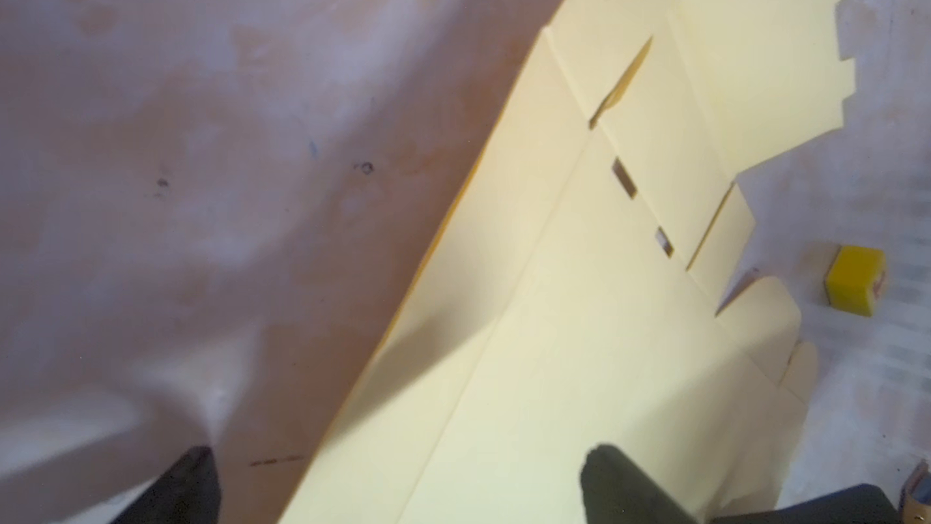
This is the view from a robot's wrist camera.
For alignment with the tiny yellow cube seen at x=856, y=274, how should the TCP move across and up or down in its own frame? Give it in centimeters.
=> The sideways and vertical offset from the gripper's axis to the tiny yellow cube seen at x=856, y=274 is 27.6 cm right and 5.7 cm down.
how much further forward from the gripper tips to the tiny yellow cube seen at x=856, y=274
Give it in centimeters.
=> The tiny yellow cube seen at x=856, y=274 is 15.9 cm ahead.
